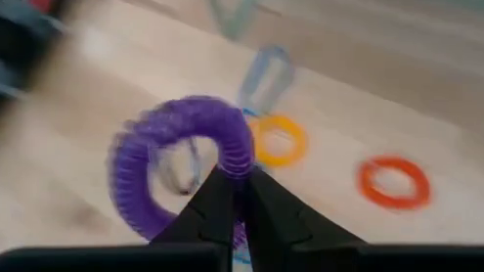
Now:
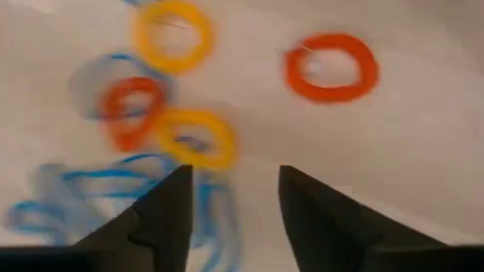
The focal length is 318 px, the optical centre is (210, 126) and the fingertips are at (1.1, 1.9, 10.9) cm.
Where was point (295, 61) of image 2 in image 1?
[365, 172]
